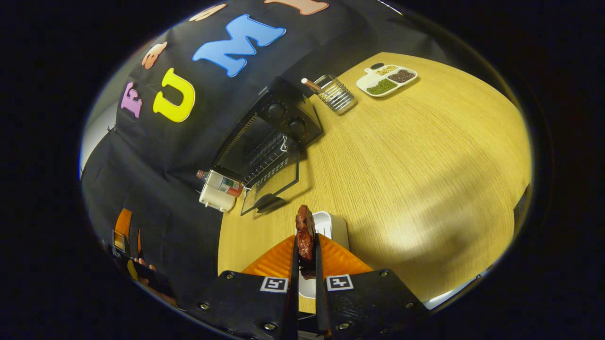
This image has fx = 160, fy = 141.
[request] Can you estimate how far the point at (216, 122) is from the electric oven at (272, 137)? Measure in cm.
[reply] 41.4 cm
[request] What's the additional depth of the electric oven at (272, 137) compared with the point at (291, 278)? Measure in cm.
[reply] 42.6 cm
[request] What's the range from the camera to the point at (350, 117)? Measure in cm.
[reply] 32.9 cm
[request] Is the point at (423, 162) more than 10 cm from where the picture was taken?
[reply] yep
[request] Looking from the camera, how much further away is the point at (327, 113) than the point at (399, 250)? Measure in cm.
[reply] 28.0 cm
